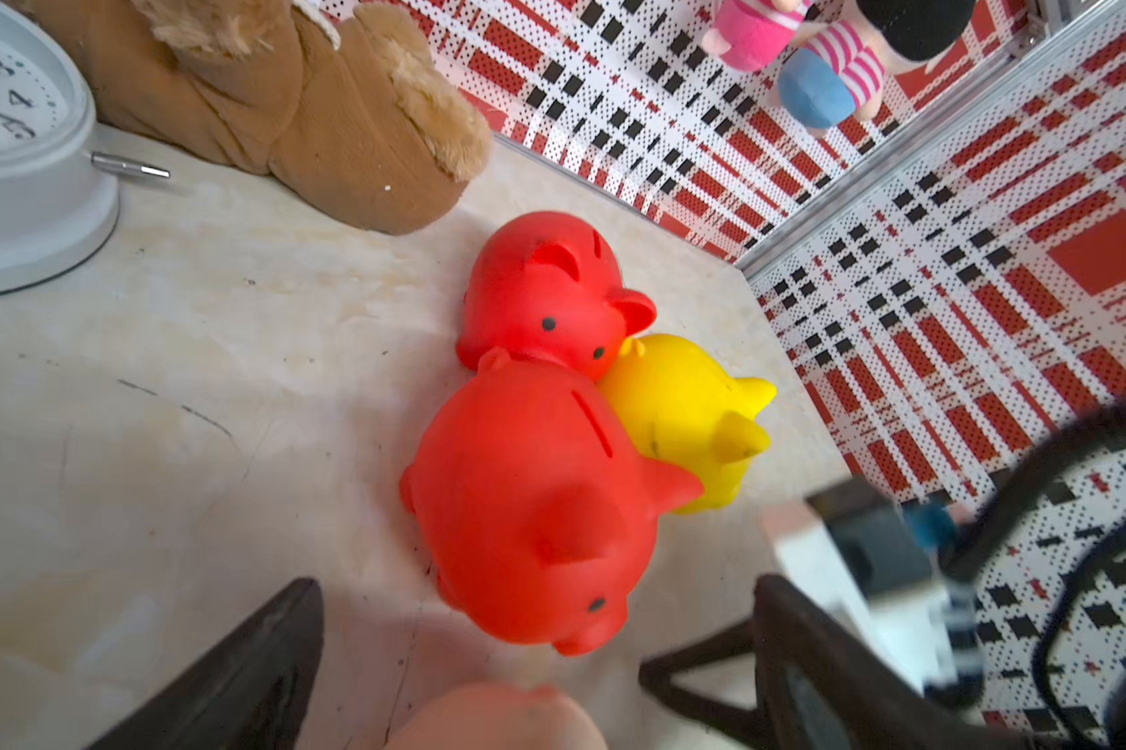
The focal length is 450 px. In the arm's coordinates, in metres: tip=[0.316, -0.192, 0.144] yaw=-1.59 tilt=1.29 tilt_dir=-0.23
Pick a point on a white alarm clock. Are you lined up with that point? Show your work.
White alarm clock: at (1, 185)
Where the gripper would land if lowered straight down: (338, 690)
Offset right in the image ≈ -0.167 m
Offset up in the image ≈ 0.119 m
Image right, in the arm's axes = (cos(yaw), sin(yaw)) = (cos(-1.59), sin(-1.59)) = (-0.019, -1.000)
Image up, in the arm's axes = (-sin(yaw), cos(yaw)) = (1.000, -0.019)
Move = offset right * image right + offset up * image up = -0.167 * (-0.019, -1.000) + 0.119 * (1.000, -0.019) = (0.122, 0.165) m
Target = tip + move = (0.316, -0.192) + (0.122, 0.165) = (0.438, -0.027) m
Length of the move = sqrt(0.122^2 + 0.165^2) = 0.205 m
Lined up (within 0.02 m)? 0.205 >= 0.02, so no
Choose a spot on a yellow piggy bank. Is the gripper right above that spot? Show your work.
Yellow piggy bank: at (686, 409)
Where the gripper would land if lowered straight down: (338, 690)
Offset right in the image ≈ 0.153 m
Offset up in the image ≈ 0.139 m
Image right, in the arm's axes = (cos(yaw), sin(yaw)) = (cos(-1.59), sin(-1.59)) = (-0.019, -1.000)
Image up, in the arm's axes = (-sin(yaw), cos(yaw)) = (1.000, -0.019)
Move = offset right * image right + offset up * image up = 0.153 * (-0.019, -1.000) + 0.139 * (1.000, -0.019) = (0.136, -0.156) m
Target = tip + move = (0.316, -0.192) + (0.136, -0.156) = (0.452, -0.348) m
Length of the move = sqrt(0.136^2 + (-0.156)^2) = 0.207 m
Lined up (within 0.02 m)? 0.207 >= 0.02, so no
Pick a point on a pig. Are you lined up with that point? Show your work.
Pig: at (535, 495)
Where the gripper would land if lowered straight down: (338, 690)
Offset right in the image ≈ 0.032 m
Offset up in the image ≈ 0.050 m
Image right, in the arm's axes = (cos(yaw), sin(yaw)) = (cos(-1.59), sin(-1.59)) = (-0.019, -1.000)
Image up, in the arm's axes = (-sin(yaw), cos(yaw)) = (1.000, -0.019)
Move = offset right * image right + offset up * image up = 0.032 * (-0.019, -1.000) + 0.050 * (1.000, -0.019) = (0.049, -0.033) m
Target = tip + move = (0.316, -0.192) + (0.049, -0.033) = (0.365, -0.225) m
Length of the move = sqrt(0.049^2 + (-0.033)^2) = 0.059 m
Lined up (within 0.02 m)? 0.059 >= 0.02, so no
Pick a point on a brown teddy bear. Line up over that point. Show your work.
Brown teddy bear: at (223, 71)
Where the gripper would land if lowered straight down: (338, 690)
Offset right in the image ≈ -0.131 m
Offset up in the image ≈ 0.183 m
Image right, in the arm's axes = (cos(yaw), sin(yaw)) = (cos(-1.59), sin(-1.59)) = (-0.019, -1.000)
Image up, in the arm's axes = (-sin(yaw), cos(yaw)) = (1.000, -0.019)
Move = offset right * image right + offset up * image up = -0.131 * (-0.019, -1.000) + 0.183 * (1.000, -0.019) = (0.185, 0.128) m
Target = tip + move = (0.316, -0.192) + (0.185, 0.128) = (0.501, -0.064) m
Length of the move = sqrt(0.185^2 + 0.128^2) = 0.225 m
Lined up already (within 0.02 m)? 0.225 >= 0.02, so no
